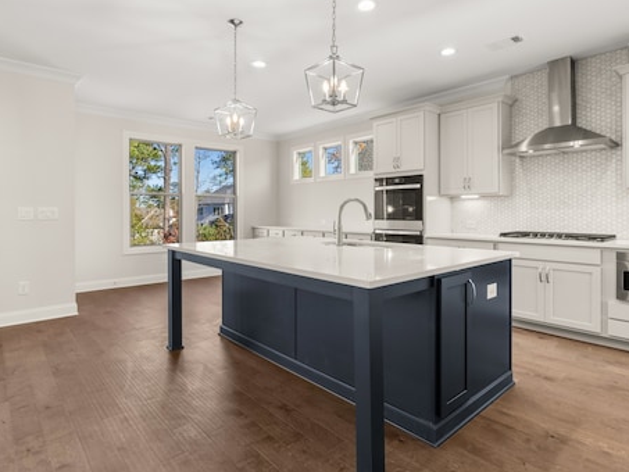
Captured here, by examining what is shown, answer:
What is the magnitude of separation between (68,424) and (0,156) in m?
3.19

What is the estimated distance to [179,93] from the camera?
516 cm

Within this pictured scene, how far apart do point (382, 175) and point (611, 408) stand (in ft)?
11.7

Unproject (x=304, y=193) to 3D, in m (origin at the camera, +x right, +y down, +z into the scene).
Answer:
(-0.17, -0.81, 7.38)

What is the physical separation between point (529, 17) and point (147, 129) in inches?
215

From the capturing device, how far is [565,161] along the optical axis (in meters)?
4.04

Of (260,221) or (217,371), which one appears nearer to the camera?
(217,371)

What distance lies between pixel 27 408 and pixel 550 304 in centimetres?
406

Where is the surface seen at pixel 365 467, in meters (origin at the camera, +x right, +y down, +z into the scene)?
(0.22, 0.97, 1.72)

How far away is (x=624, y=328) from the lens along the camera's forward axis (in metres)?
3.24

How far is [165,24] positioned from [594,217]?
14.3 ft

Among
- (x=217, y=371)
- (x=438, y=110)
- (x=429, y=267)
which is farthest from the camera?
(x=438, y=110)

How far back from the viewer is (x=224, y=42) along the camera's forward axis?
139 inches

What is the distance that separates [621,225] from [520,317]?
4.26 feet

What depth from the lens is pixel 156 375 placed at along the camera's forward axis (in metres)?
2.91

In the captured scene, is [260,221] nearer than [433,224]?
No

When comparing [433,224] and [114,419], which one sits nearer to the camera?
[114,419]

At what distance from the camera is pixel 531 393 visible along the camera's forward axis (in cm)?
255

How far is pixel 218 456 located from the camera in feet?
6.43

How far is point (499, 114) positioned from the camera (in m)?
4.26

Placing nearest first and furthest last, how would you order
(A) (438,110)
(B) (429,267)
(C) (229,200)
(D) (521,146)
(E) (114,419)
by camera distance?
(B) (429,267) → (E) (114,419) → (D) (521,146) → (A) (438,110) → (C) (229,200)

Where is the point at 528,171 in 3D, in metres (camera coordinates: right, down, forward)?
(2.41, -0.73, 4.35)

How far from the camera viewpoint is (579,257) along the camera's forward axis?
3423 mm
